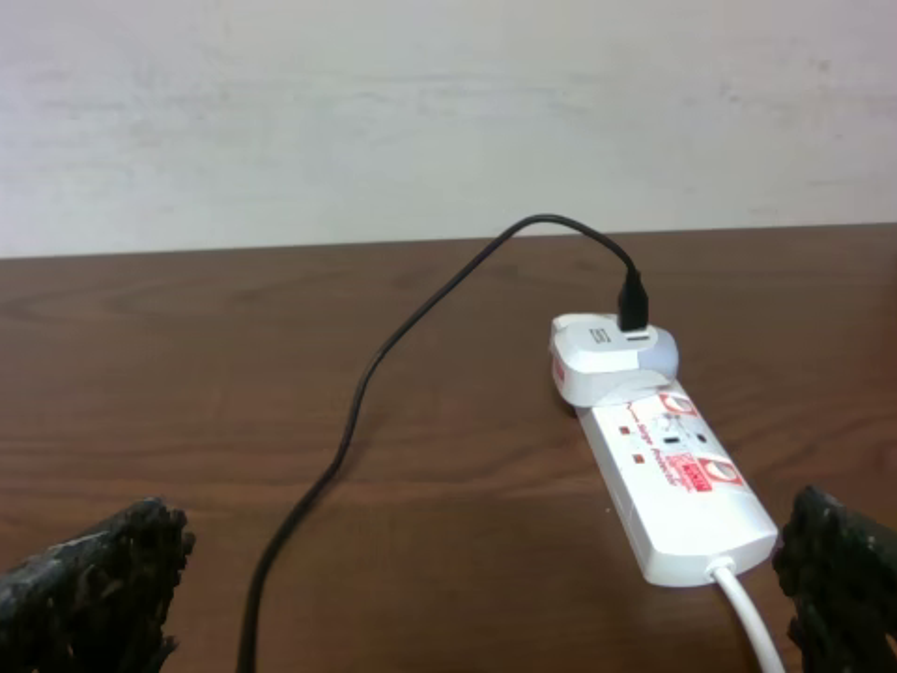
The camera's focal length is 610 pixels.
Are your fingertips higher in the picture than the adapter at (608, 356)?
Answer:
No.
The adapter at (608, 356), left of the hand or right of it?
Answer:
Right.
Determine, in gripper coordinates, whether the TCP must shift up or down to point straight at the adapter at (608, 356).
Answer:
Down.
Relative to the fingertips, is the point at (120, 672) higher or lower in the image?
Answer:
Lower.
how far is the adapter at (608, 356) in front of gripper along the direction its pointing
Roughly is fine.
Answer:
Around 24 centimeters.
